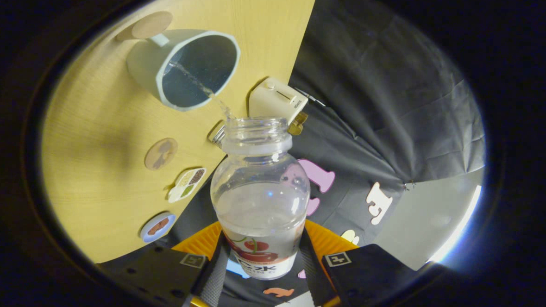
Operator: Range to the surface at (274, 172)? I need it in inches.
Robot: Somewhere near 3.4in.
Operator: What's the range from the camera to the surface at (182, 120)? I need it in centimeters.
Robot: The depth is 26.9cm.
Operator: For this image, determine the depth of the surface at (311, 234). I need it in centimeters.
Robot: Looks like 10.4cm.
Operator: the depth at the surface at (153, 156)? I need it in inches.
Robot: It's 9.6in away.
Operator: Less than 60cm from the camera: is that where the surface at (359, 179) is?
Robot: no
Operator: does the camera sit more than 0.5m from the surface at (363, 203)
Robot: yes
